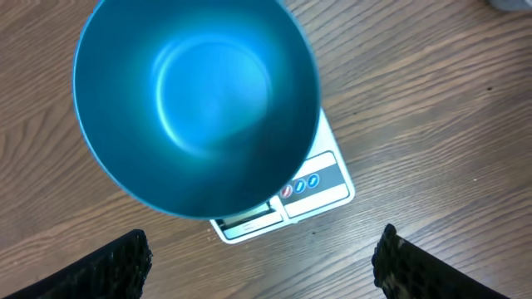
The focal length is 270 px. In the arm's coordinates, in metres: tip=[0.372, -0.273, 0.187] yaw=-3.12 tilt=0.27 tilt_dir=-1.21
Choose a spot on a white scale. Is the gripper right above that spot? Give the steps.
White scale: at (319, 184)
Going straight down, the gripper lands at: (278, 167)
Gap right in the image ≈ 0.037 m
Gap up in the image ≈ -0.034 m
Image right, in the arm's axes = (cos(yaw), sin(yaw)) = (cos(-3.12), sin(-3.12)) = (-1.000, -0.022)
Image up, in the arm's axes = (-sin(yaw), cos(yaw)) = (0.022, -1.000)
Move = gap right * image right + gap up * image up = 0.037 * (-1.000, -0.022) + (-0.034) * (0.022, -1.000) = (-0.038, 0.033) m
New position = tip + move = (0.372, -0.273) + (-0.038, 0.033) = (0.334, -0.240) m
Length of the move = sqrt((-0.038)^2 + 0.033^2) = 0.050 m
Lined up (within 0.02 m)? 0.050 >= 0.02, so no
